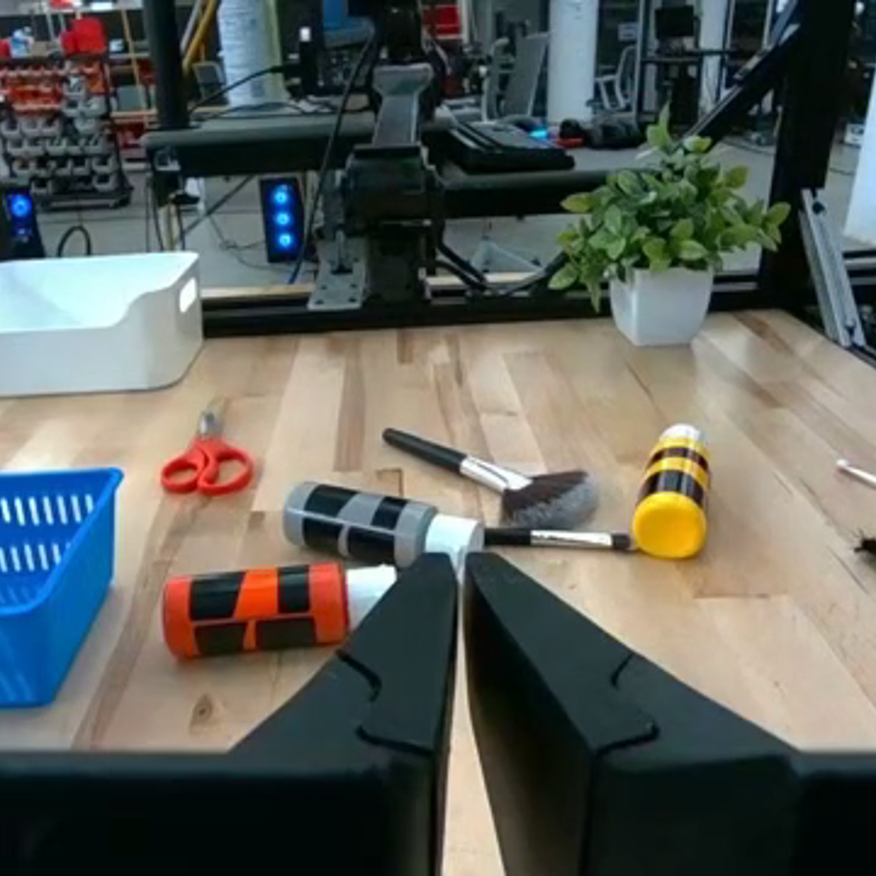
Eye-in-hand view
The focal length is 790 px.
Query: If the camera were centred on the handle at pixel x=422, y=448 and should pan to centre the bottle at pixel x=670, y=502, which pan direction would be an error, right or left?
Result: left
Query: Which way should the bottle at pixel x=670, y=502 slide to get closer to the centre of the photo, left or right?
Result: left
